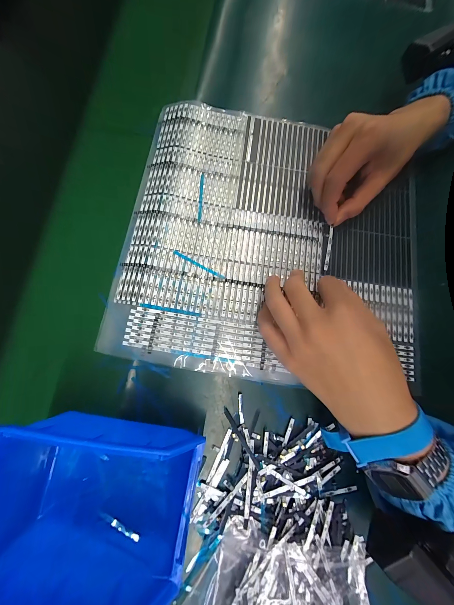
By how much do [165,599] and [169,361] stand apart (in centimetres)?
16.4

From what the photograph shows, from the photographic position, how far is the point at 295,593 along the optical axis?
7.33 inches

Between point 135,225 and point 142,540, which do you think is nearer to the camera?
point 142,540

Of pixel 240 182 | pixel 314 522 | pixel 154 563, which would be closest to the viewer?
pixel 154 563

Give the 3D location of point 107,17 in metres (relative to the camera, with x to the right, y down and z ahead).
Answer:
(-0.350, -0.832, 0.663)

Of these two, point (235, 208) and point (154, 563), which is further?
point (235, 208)

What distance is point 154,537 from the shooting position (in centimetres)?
19.1

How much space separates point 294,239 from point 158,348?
0.189 m

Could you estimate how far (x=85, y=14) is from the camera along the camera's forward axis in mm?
665

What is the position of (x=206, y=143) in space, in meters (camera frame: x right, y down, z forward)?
(-0.025, -0.190, 0.271)

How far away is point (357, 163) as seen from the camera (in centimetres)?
21.0

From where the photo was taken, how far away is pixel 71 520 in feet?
0.617

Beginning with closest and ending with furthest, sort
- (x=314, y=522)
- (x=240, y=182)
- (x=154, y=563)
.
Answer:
(x=154, y=563) → (x=314, y=522) → (x=240, y=182)

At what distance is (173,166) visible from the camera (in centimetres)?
26.0

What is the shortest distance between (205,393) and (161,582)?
0.131m

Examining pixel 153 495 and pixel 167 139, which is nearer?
pixel 153 495

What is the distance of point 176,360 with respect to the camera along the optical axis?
0.228 meters

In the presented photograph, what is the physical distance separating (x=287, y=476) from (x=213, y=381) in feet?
0.360

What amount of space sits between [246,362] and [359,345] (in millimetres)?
104

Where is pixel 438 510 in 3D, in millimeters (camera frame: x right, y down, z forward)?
(150, 148, 161)

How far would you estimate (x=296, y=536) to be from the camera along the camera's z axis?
195 mm

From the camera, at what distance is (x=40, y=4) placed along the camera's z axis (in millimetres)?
634

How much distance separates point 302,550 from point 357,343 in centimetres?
18.4
